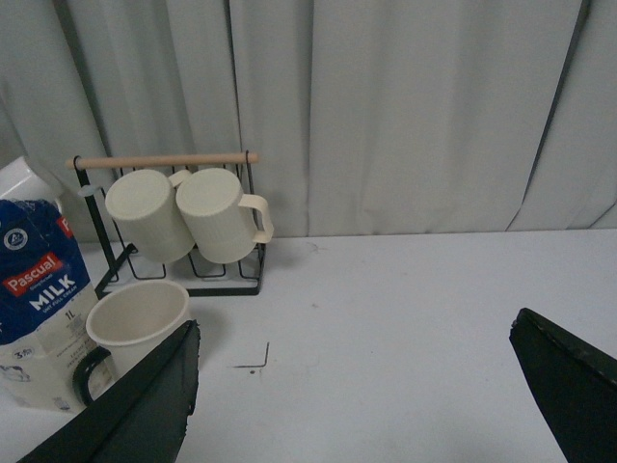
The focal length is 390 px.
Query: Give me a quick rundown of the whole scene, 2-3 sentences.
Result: A white tabletop with a pale curtain behind it, and dark gripper fingers at the lower left and right edges. On the left are a blue and white milk carton, some light-coloured cups and a black wire rack with a wooden bar holding two cream mugs. The middle and right of the table are mostly clear, apart from a small L-shaped mark.
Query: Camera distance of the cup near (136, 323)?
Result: The scene depth at the cup near (136, 323) is 0.419 m.
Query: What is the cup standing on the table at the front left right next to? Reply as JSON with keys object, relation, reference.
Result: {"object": "cup", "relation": "next to", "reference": "milk carton"}
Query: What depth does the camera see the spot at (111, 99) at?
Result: The scene depth at the spot at (111, 99) is 0.513 m.
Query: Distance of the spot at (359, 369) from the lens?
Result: From the viewpoint of this photo, the spot at (359, 369) is 0.408 m away.
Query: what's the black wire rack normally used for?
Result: Holding or drying dishes
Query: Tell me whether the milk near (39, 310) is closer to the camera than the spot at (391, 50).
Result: yes
